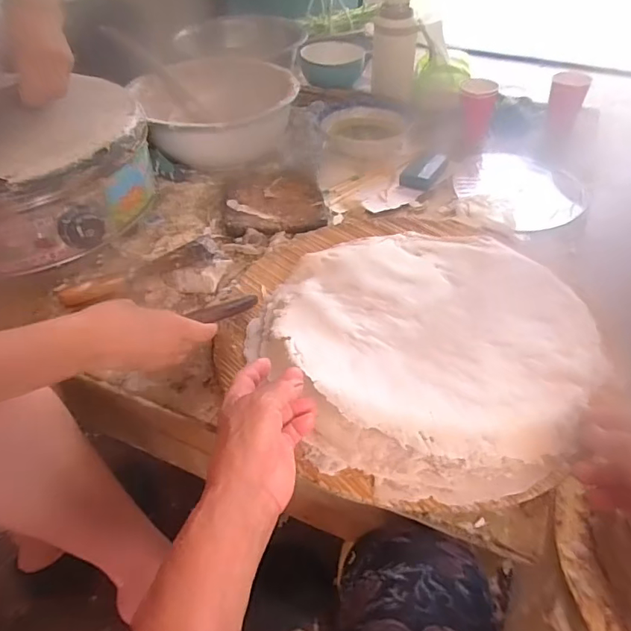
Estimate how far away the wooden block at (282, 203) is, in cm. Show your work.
Edges: (222, 211), (326, 205)
Physical span ≈ 15.7 cm
Span in the image = √((326 - 222)² + (211 - 205)²) = 104 px
Focal length ≈ 500 px
Distance = focal length · physical span / span in the image = 500 · 15.7 / 104 = 75.5 cm
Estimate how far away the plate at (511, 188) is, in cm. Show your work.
Edges: (458, 168), (578, 218)
Physical span ≈ 20.7 cm
Span in the image = √((578 - 458)² + (218 - 168)²) = 130 px
Distance = focal length · physical span / span in the image = 500 · 20.7 / 130 = 79.6 cm
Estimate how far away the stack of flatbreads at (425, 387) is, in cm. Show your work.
Edges: (246, 356), (606, 358)
Physical span ≈ 38.3 cm
Span in the image = √((606 - 246)² + (358 - 356)²) = 360 px
Distance = focal length · physical span / span in the image = 500 · 38.3 / 360 = 53.2 cm
